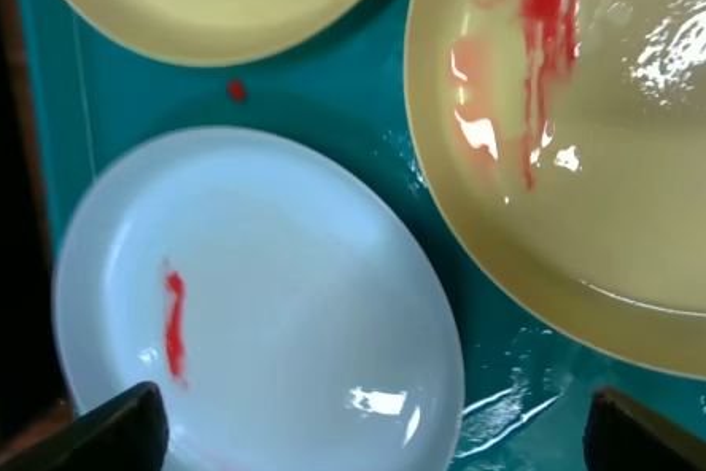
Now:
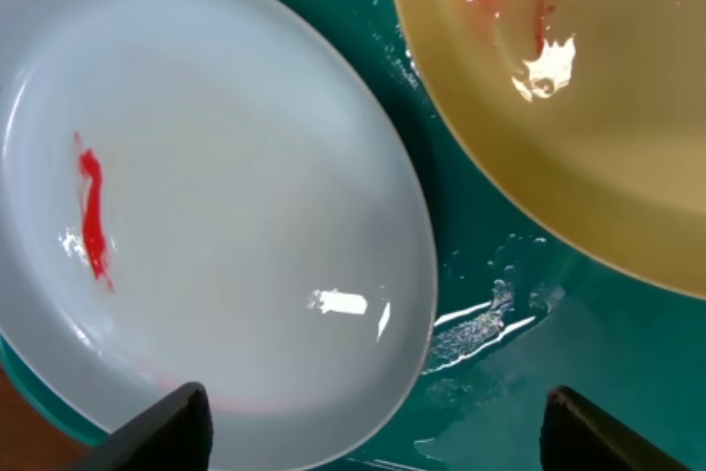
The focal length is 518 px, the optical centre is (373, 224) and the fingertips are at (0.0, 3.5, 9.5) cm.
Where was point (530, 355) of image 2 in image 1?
[550, 435]
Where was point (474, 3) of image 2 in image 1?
[477, 152]
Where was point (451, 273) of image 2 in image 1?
[476, 363]
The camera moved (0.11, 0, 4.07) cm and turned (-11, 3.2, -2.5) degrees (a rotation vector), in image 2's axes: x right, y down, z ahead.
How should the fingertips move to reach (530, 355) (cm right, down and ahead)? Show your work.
In image 1: (550, 435)
Lens distortion: small
Without the rotation = (550, 435) rotated by (11, -3.2, 2.5) degrees = (503, 330)
Shift in x = 503 − 530 = -27 px
Pixels from centre = 503 − 373 = 130 px
Depth = (focal length × move right − pixels from centre × move ahead) / shift = (518 × 0.11 − 130 × 4.07) / (-27) = (56.98 − 529.1) / (-27) = -472.12 / (-27) = 17.5 cm
Right of the camera = (x − centre x) × depth / focal length = (530 − 373) × 17.5 / 518 = 5.3 cm
Down from the camera = (y − centre y) × depth / focal length = (355 − 224) × 17.5 / 518 = 4.4 cm
From the fingertips = (right, down, depth) − fingertips = (5.3, 4.4, 17.5) − (0.0, 3.5, 9.5) = (5.3, 0.9, 8.0) cm
Between the fingers? no
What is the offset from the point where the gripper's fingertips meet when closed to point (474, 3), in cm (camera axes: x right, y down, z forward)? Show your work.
In image 1: (477, 152)
Lens distortion: small
Without the rotation = (477, 152) rotated by (11, -3.2, 2.5) degrees = (457, 52)
Shift in y = 52 − 3 = 49 px
Pixels from centre = 52 − 224 = -172 px
Depth = (focal length × move down − pixels from centre × move ahead) / shift = (518 × 0 − (-172) × 4.07) / 49 = (0 − (-700.04)) / 49 = 700.04 / 49 = 14.3 cm
Right of the camera = (x − centre x) × depth / focal length = (474 − 373) × 14.3 / 518 = 2.8 cm
Down from the camera = (y − centre y) × depth / focal length = (3 − 224) × 14.3 / 518 = -6.1 cm
From the fingertips = (right, down, depth) − fingertips = (2.8, -6.1, 14.3) − (0.0, 3.5, 9.5) = (2.8, -9.6, 4.8) cm
Between the fingers? no
